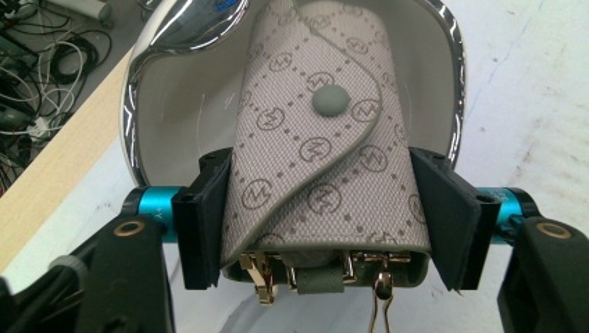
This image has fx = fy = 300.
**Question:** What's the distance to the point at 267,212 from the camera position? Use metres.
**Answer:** 0.077 m, roughly.

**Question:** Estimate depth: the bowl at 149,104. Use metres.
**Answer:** About 0.110 m from the camera.

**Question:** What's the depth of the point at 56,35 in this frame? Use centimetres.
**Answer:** 120.1 cm.

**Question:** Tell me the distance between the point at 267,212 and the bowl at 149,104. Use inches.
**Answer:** Around 2.6 in, point to point.

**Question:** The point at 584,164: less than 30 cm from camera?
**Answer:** Yes.

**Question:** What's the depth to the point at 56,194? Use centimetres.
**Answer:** 25.2 cm or so.

